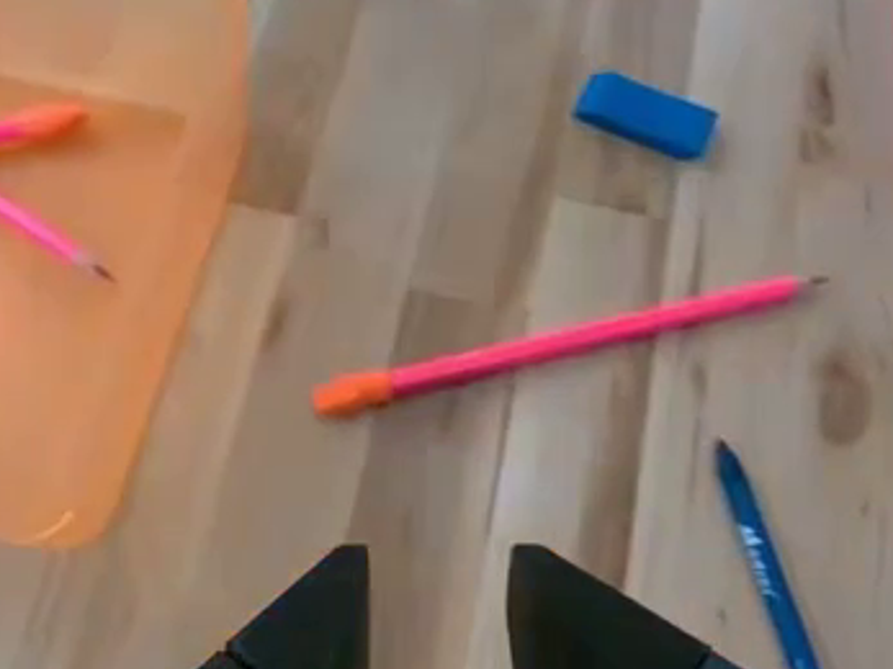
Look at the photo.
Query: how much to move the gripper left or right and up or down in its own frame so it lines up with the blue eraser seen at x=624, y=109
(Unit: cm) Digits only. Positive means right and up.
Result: [8.0, 6.6]
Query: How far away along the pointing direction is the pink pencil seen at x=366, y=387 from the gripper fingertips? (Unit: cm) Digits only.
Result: 16.1
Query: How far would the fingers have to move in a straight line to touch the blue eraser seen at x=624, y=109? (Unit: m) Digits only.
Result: 0.255
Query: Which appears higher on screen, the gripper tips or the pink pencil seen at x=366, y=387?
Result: The pink pencil seen at x=366, y=387.
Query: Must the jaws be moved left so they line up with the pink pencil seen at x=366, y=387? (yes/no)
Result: Yes.
